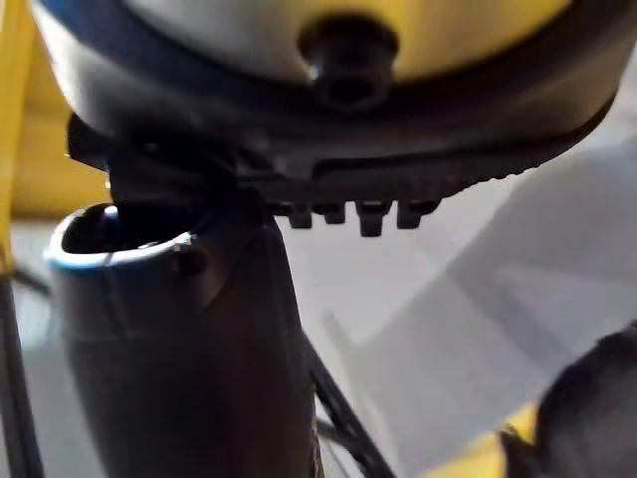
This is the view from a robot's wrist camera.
[request] Can you tell how far the spot at pixel (277, 238) is from the camera? In centimeters, please. Answer in JSON.
[reply] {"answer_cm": 6.9}
[request] How far from the camera would you say the spot at pixel (525, 138) is? In centimeters, please. Answer in JSON.
[reply] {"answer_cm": 6.0}
[request] Please report the distance between the lens and the spot at pixel (591, 99). In centimeters, please. Answer in JSON.
[reply] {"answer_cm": 5.4}
[request] From this vantage point, how far off is the spot at pixel (407, 65)? In centimeters, please. Answer in JSON.
[reply] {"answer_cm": 4.8}
